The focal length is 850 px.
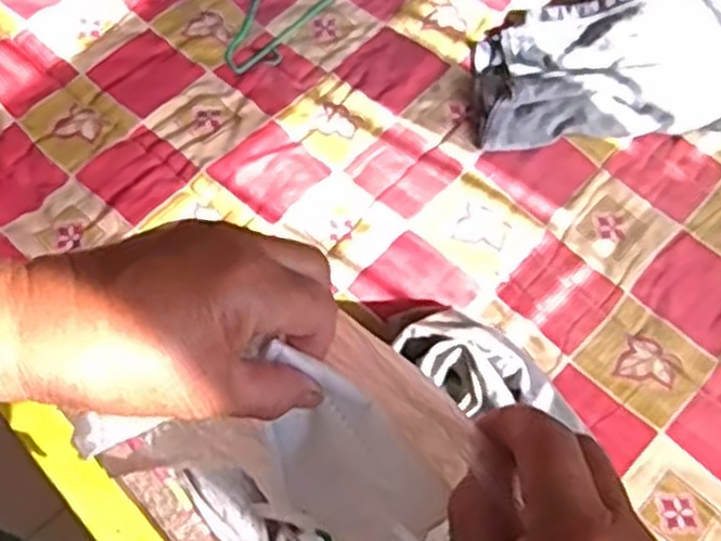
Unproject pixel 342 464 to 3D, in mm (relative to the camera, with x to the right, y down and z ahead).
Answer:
(-8, 79, 352)

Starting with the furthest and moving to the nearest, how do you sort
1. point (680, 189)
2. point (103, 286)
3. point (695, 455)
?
point (680, 189), point (695, 455), point (103, 286)

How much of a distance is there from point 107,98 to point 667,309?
0.63 metres

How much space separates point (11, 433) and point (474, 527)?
1.693 ft

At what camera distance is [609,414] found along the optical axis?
81.0 cm

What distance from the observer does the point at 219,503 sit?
735 mm

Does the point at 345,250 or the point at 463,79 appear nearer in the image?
the point at 345,250

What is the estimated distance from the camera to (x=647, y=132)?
0.91 m

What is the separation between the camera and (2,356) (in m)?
0.28

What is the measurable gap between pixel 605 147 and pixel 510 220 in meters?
0.14

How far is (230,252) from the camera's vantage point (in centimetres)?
30.6

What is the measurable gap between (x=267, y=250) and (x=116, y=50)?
727 mm

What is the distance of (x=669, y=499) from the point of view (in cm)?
77.7

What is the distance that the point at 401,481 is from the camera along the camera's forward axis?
338 millimetres

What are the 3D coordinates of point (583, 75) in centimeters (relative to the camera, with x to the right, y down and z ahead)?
(23.3, -20.6, 89.7)

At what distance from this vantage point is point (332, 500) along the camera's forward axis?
0.35 meters

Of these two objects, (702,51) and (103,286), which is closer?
(103,286)

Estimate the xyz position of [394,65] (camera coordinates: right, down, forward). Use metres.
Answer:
(0.037, -0.238, 0.977)

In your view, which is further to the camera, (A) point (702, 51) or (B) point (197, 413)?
(A) point (702, 51)

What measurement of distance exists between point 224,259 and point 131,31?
75.9 cm

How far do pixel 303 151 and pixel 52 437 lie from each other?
15.53 inches

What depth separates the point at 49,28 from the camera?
37.78 inches

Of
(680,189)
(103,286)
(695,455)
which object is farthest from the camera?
(680,189)
